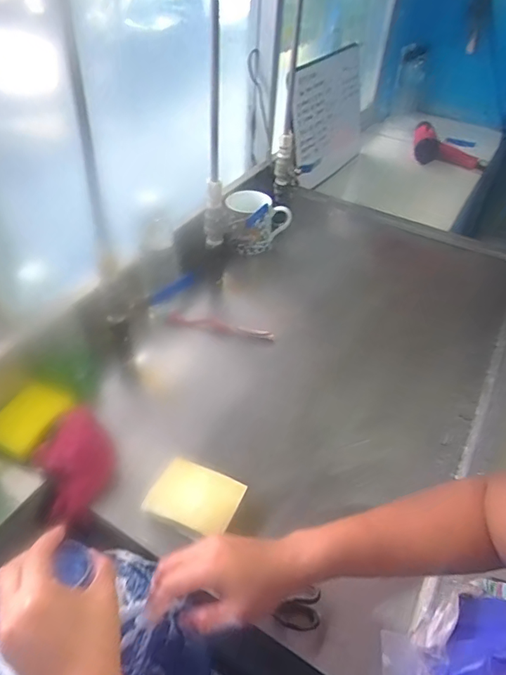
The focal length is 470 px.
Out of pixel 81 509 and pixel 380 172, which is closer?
pixel 81 509

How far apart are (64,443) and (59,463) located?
0.080 ft

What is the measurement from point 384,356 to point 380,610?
39.1cm

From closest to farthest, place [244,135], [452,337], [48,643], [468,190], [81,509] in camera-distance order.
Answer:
[48,643] → [81,509] → [452,337] → [244,135] → [468,190]

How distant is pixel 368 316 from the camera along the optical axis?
857 millimetres

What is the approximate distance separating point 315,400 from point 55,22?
6.270 feet

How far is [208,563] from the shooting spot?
394 millimetres

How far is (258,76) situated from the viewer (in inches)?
38.47

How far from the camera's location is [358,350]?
2.569 ft

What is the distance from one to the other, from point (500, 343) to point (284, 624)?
580mm

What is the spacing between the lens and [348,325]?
836mm

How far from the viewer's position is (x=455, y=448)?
0.644 metres

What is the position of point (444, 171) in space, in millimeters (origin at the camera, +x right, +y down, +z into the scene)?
(559, -483, 1364)

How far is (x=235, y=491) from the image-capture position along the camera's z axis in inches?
21.80

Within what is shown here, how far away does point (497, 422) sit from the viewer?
2.131 ft

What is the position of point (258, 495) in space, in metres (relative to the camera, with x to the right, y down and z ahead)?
(0.007, 0.195, 0.577)

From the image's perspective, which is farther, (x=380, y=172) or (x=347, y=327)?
(x=380, y=172)

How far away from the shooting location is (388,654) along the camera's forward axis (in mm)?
287

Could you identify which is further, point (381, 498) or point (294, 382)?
point (294, 382)

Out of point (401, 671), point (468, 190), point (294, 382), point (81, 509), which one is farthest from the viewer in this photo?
point (468, 190)

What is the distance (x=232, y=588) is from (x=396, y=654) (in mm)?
151

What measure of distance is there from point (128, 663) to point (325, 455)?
13.15 inches

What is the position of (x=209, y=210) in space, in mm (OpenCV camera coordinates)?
(-71, -210, 773)
